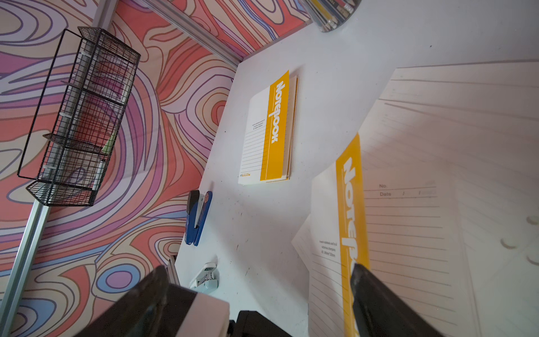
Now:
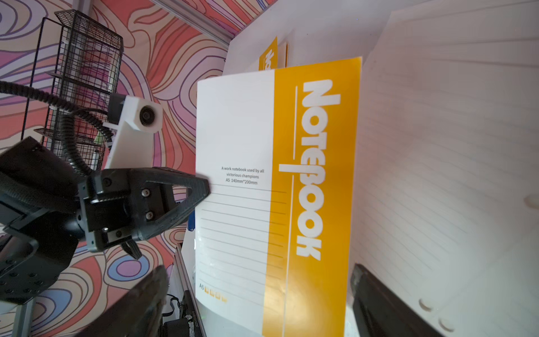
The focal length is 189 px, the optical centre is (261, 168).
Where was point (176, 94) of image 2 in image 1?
[183, 108]
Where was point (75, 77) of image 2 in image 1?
[88, 87]
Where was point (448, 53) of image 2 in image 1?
[444, 115]
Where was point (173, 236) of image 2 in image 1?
[167, 248]
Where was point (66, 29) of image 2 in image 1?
[84, 41]
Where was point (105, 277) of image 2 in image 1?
[93, 287]
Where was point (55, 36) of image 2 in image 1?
[73, 46]
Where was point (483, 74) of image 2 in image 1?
[472, 138]
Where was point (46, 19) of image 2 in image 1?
[67, 31]
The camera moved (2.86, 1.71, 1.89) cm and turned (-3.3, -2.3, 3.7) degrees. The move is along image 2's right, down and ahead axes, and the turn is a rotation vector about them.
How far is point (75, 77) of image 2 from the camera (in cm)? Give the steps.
In image 1: (88, 87)
Lens distortion: small, but non-square pixels can throw off triangulation
Estimated depth ≈ 47.3 cm
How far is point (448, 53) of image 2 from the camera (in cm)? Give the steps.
In image 1: (444, 115)
Lens distortion: small, but non-square pixels can throw off triangulation
Estimated depth ≈ 15.5 cm
